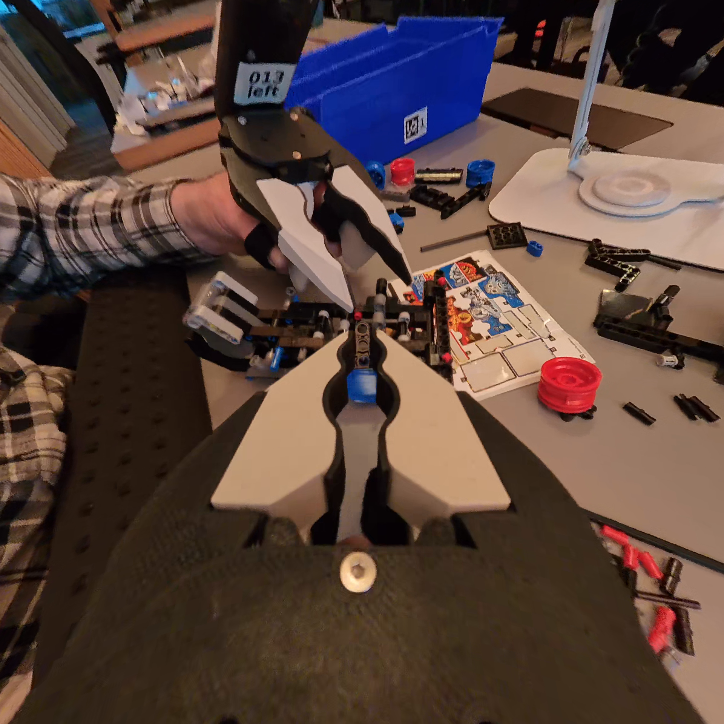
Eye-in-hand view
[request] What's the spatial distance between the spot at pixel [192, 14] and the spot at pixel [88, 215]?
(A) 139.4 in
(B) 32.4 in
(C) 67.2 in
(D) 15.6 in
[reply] (C) 67.2 in
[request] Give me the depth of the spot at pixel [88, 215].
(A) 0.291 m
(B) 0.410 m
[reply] (A) 0.291 m
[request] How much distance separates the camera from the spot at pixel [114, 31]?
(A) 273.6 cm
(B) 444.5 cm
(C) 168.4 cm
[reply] (A) 273.6 cm
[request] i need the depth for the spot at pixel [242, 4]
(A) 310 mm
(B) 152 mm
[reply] (B) 152 mm
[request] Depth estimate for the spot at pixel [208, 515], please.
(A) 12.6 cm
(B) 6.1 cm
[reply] (B) 6.1 cm
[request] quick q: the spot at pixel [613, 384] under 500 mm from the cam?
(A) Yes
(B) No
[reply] (A) Yes
